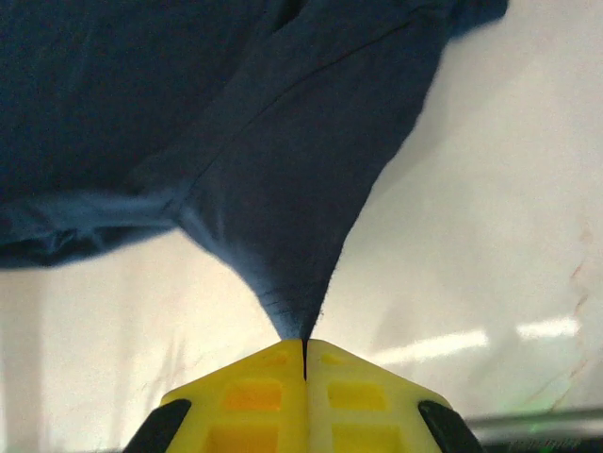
How far into the scene is pixel (377, 355), counting from the camera in millimetres? Answer in JSON. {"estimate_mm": 293}
Depth comparison between pixel (532, 247) and pixel (231, 303): which is farther? Answer in JSON. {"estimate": "pixel (231, 303)"}
Of pixel (154, 235) and pixel (575, 426), which lies nearer to the camera? Answer in JSON. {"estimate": "pixel (575, 426)"}
